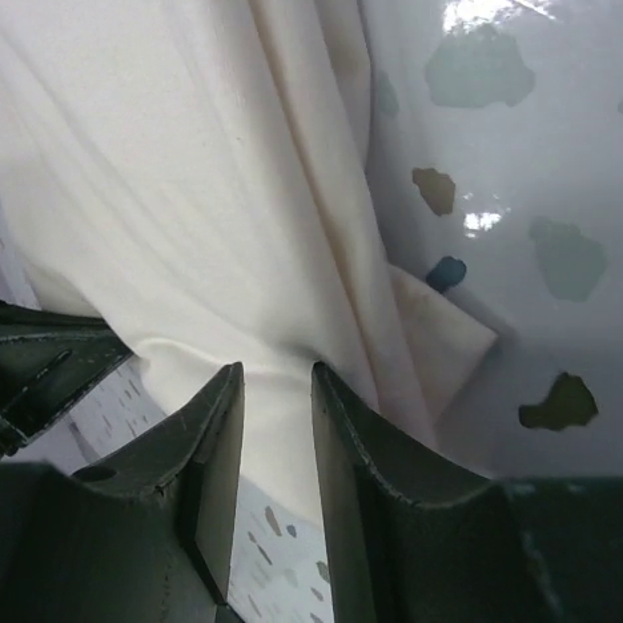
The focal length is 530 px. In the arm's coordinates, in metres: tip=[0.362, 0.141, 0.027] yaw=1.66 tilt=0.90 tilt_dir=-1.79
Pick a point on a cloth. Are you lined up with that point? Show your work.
Cloth: at (179, 129)
Going straight down, the gripper lands at: (301, 360)
Error right in the picture ≈ -0.049 m
Error up in the picture ≈ 0.056 m
Picture right, in the arm's axes = (cos(yaw), sin(yaw)) = (cos(1.66), sin(1.66)) = (-0.089, 0.996)
Picture up, in the arm's axes = (-sin(yaw), cos(yaw)) = (-0.996, -0.089)
Move = error right · picture right + error up · picture up = -0.049 · (-0.089, 0.996) + 0.056 · (-0.996, -0.089) = (-0.051, -0.054) m
Goal = tip + move = (0.362, 0.141) + (-0.051, -0.054) = (0.311, 0.087) m
Length of the move = √((-0.051)² + (-0.054)²) = 0.074 m
Lined up (within 0.02 m)? 0.074 ≥ 0.02, so no
